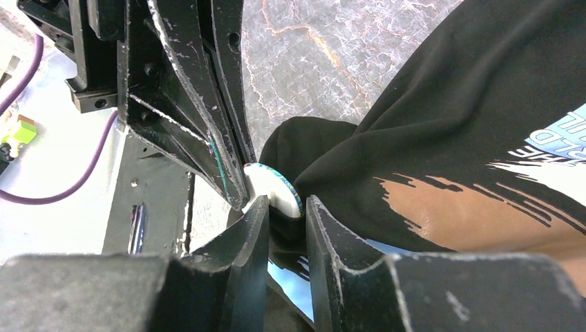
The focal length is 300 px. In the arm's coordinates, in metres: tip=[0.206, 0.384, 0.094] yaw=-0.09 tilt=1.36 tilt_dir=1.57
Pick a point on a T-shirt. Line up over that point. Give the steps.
T-shirt: at (452, 176)
Where the gripper would land: (288, 200)
Gap right in the picture ~ 0.080 m
Gap up in the picture ~ 0.016 m
Picture right, in the arm's axes = (cos(yaw), sin(yaw)) = (cos(-0.09), sin(-0.09)) = (0.996, -0.090)
Picture up, in the arm's axes = (-sin(yaw), cos(yaw)) = (0.090, 0.996)
Move = gap right * picture right + gap up * picture up = 0.080 * (0.996, -0.090) + 0.016 * (0.090, 0.996) = (0.081, 0.009) m
Target = tip + move = (0.206, 0.384) + (0.081, 0.009) = (0.287, 0.393) m
Length of the move = sqrt(0.081**2 + 0.009**2) = 0.081 m
Lined up before the move (within 0.02 m)? 0.081 >= 0.02, so no
